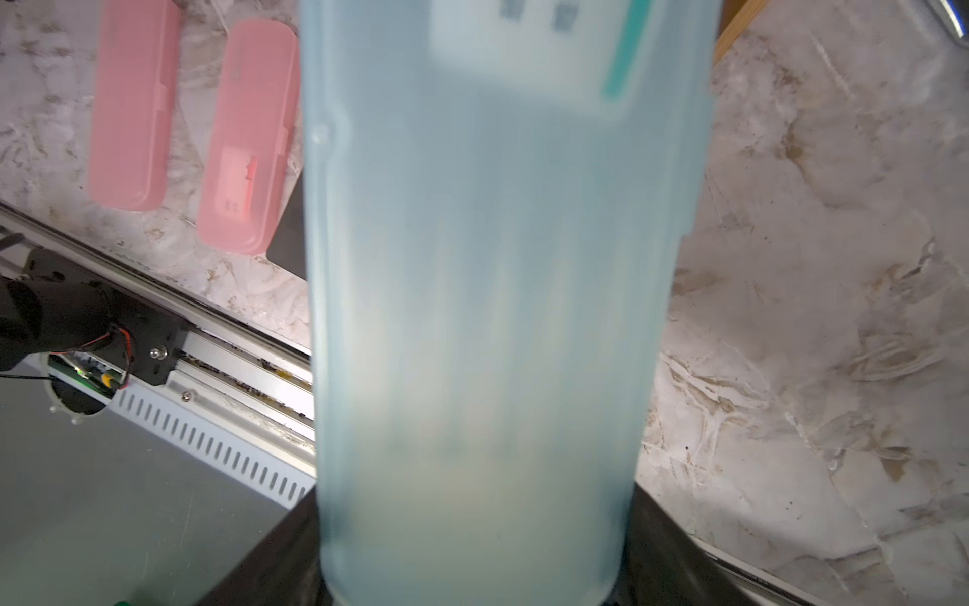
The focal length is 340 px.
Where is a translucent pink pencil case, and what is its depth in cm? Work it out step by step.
Pixel: (237, 221)
Edge pixels: (213, 129), (290, 142)
Apparent span = sqrt((290 - 213)**2 + (142 - 129)**2) = 78 px
True span ~ 8.1 cm
Depth = focal length * true span / apparent span = 340 * 8.1 / 78 = 35.3 cm
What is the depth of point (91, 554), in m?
0.364
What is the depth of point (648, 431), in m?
0.308
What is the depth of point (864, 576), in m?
0.287
